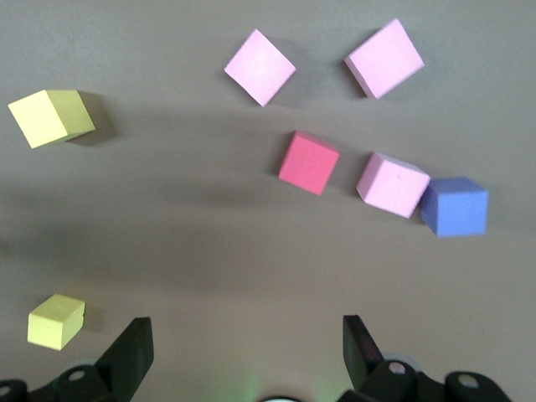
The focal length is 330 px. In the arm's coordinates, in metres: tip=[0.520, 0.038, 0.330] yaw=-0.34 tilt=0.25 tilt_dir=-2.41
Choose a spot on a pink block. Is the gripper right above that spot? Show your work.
Pink block: pixel (310, 161)
Where the gripper would land: (285, 178)
Offset right in the image ~ 0.031 m
Offset up in the image ~ 0.023 m
Image right, in the arm's axes = (cos(yaw), sin(yaw)) = (cos(-0.34), sin(-0.34)) = (0.943, -0.333)
Image up, in the arm's axes = (-sin(yaw), cos(yaw)) = (0.333, 0.943)
Move = offset right * image right + offset up * image up = 0.031 * (0.943, -0.333) + 0.023 * (0.333, 0.943) = (0.037, 0.011) m
Target = tip + move = (0.520, 0.038) + (0.037, 0.011) = (0.557, 0.049) m
Distance to move = sqrt(0.037**2 + 0.011**2) = 0.039 m
Lined up (within 0.02 m)? 0.039 >= 0.02, so no
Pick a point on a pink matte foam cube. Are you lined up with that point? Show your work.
Pink matte foam cube: pixel (388, 59)
Where the gripper would land: (285, 178)
Offset right in the image ~ 0.115 m
Offset up in the image ~ 0.142 m
Image right, in the arm's axes = (cos(yaw), sin(yaw)) = (cos(-0.34), sin(-0.34)) = (0.943, -0.333)
Image up, in the arm's axes = (-sin(yaw), cos(yaw)) = (0.333, 0.943)
Move = offset right * image right + offset up * image up = 0.115 * (0.943, -0.333) + 0.142 * (0.333, 0.943) = (0.156, 0.096) m
Target = tip + move = (0.520, 0.038) + (0.156, 0.096) = (0.676, 0.134) m
Distance to move = sqrt(0.156**2 + 0.096**2) = 0.183 m
Lined up (within 0.02 m)? 0.183 >= 0.02, so no
